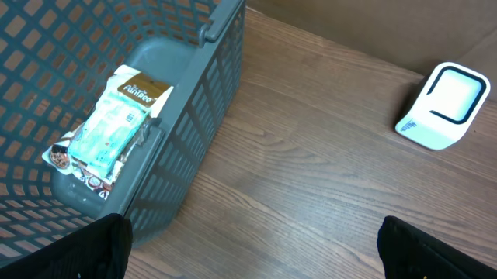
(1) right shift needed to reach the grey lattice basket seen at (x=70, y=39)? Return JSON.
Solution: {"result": false}
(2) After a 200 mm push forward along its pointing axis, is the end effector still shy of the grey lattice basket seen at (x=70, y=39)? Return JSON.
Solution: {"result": true}
